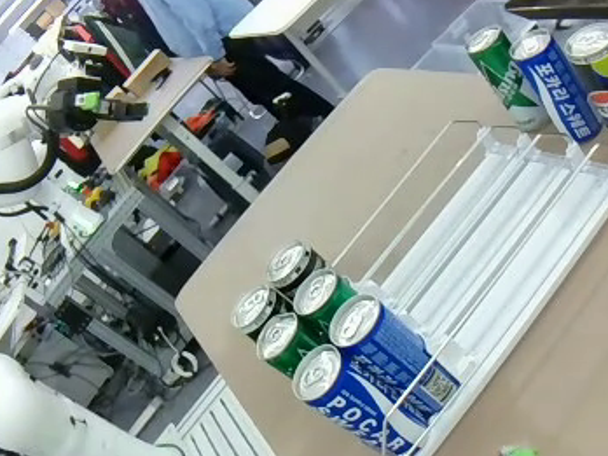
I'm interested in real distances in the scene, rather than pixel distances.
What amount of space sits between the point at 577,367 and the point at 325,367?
8.53 inches

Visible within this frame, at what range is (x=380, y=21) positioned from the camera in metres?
3.842

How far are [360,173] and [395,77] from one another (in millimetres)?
248

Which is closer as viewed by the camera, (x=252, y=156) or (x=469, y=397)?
(x=469, y=397)

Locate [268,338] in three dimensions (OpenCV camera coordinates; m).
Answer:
(-0.034, 0.103, 0.592)

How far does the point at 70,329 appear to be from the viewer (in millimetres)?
2924

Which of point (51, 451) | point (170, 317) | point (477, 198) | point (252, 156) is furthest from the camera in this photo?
point (252, 156)

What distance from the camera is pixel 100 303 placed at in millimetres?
3048

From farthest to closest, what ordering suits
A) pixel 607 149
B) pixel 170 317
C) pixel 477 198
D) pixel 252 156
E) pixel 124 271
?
1. pixel 252 156
2. pixel 170 317
3. pixel 124 271
4. pixel 477 198
5. pixel 607 149

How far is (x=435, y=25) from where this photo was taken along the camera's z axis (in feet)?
10.579

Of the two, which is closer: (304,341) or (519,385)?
(519,385)

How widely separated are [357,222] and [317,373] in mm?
408

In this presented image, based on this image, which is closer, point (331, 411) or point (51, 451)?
point (331, 411)

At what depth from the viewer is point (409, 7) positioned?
3.638 meters

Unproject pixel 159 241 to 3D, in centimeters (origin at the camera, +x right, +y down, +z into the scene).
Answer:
(-77.4, 6.5, 336.8)

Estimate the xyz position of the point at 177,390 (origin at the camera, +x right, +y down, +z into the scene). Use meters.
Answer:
(-0.593, 0.735, 2.836)

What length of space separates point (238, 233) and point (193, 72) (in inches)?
58.38

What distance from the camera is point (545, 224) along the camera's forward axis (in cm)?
62.6

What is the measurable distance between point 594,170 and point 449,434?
31.2 centimetres

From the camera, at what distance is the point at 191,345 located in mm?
2919

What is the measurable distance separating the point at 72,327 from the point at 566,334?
102.58 inches

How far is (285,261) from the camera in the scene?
64.7cm

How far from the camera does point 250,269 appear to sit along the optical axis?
103.2cm
